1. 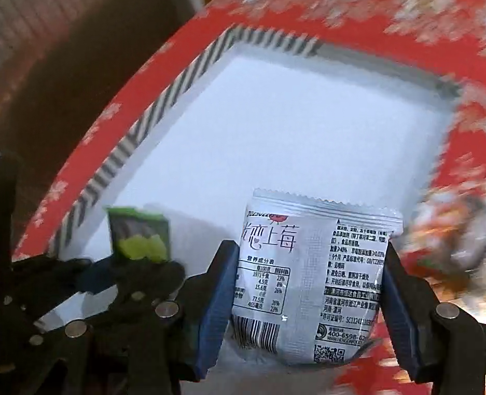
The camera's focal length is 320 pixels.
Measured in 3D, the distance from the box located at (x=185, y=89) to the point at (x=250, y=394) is 25.1 cm.
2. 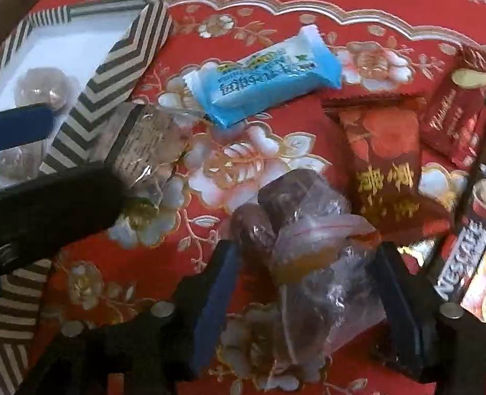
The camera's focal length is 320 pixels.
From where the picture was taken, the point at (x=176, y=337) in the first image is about 7.5 cm away.
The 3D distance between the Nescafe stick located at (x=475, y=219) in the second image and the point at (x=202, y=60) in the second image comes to 19.1 cm.
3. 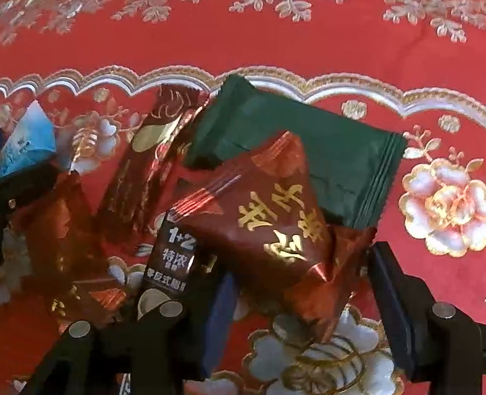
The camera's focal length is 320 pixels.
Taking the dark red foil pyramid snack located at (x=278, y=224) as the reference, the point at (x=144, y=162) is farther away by 5.3 cm.
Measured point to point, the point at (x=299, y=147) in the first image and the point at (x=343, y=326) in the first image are 16.4 cm apart.
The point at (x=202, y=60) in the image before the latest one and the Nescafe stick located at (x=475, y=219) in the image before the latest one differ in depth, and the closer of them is the Nescafe stick located at (x=475, y=219) in the image before the latest one.
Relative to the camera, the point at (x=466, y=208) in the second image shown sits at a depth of 11.9 cm.
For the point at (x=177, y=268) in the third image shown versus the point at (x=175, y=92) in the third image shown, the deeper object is the point at (x=175, y=92) in the third image shown.
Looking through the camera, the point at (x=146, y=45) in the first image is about 57.8 cm away.
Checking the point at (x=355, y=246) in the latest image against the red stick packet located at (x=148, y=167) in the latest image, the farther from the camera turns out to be the red stick packet located at (x=148, y=167) in the latest image.
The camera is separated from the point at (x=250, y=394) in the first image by 17.0 cm.
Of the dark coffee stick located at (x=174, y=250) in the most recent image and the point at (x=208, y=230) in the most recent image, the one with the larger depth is the dark coffee stick located at (x=174, y=250) in the most recent image.
